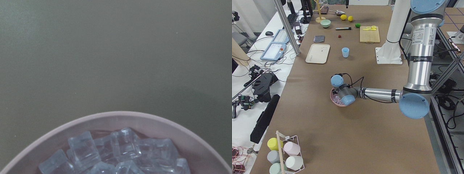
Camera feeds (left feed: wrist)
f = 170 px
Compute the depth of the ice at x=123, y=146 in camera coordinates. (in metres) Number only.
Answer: 0.160
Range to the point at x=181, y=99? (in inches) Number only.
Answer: 9.7
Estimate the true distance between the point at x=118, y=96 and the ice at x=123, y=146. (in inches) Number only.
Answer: 3.4
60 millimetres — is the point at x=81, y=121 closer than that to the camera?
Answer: No
